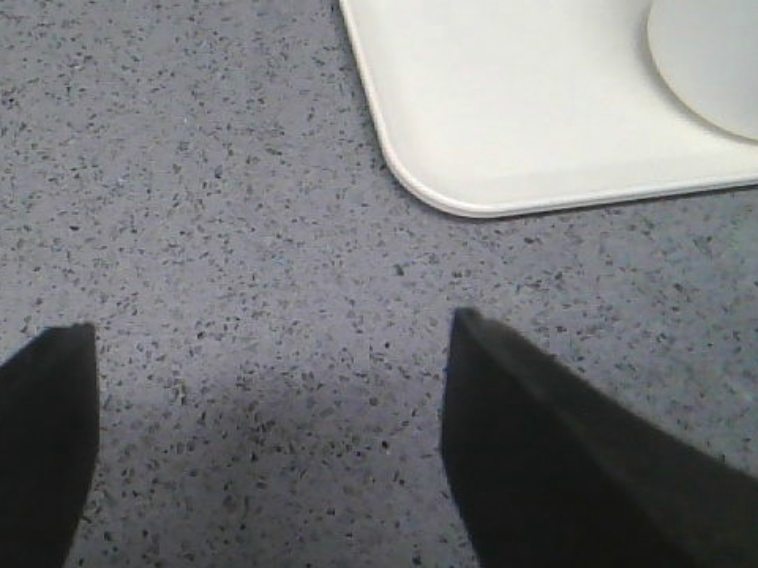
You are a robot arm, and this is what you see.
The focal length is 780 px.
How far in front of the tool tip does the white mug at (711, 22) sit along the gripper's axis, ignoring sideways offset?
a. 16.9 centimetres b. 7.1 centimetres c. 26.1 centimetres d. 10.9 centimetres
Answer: a
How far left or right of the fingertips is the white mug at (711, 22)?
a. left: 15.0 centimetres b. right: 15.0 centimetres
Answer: b
